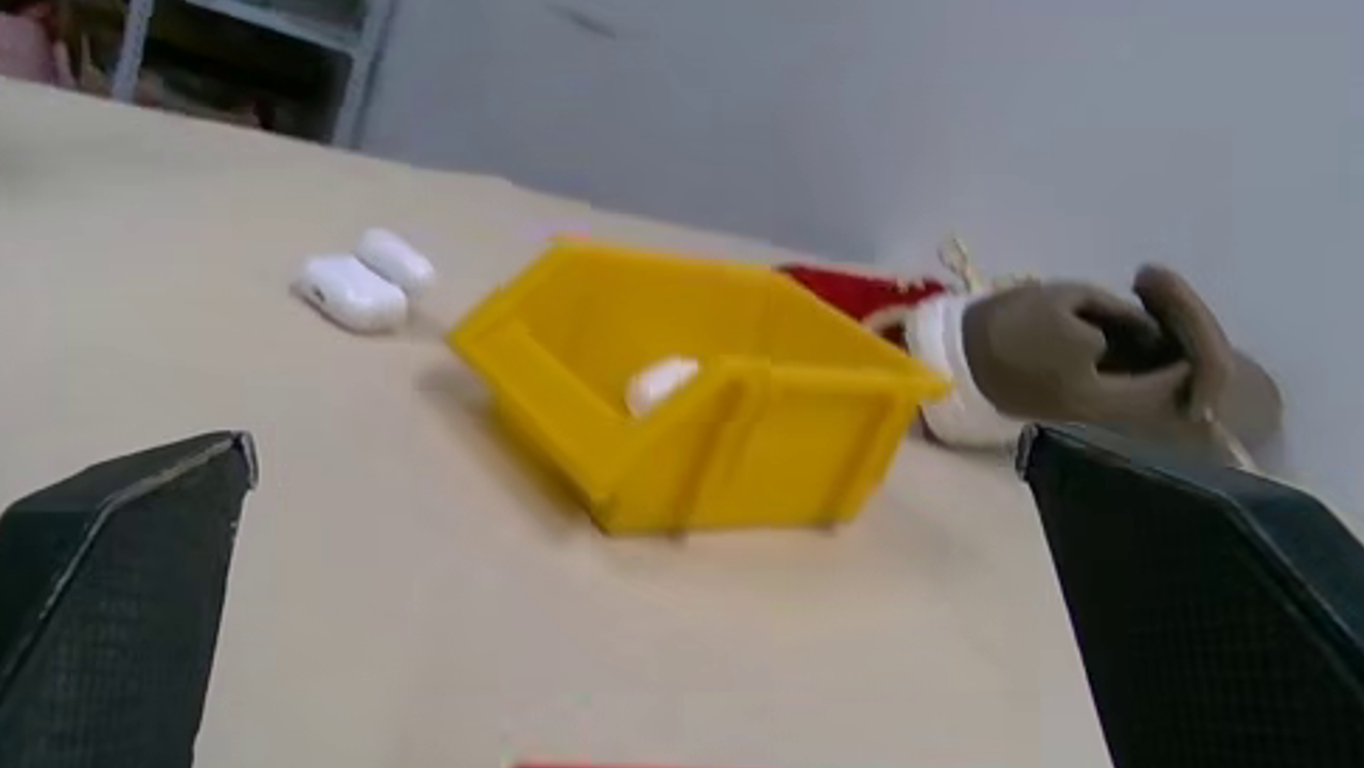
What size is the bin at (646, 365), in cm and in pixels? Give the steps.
Real size ≈ 18.9 cm
Opposite edges: (518, 275), (856, 512)
Size in the image = √((856 - 518)² + (512 - 275)²) = 413 px
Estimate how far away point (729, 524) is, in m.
0.479
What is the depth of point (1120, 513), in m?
0.085
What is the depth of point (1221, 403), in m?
0.688
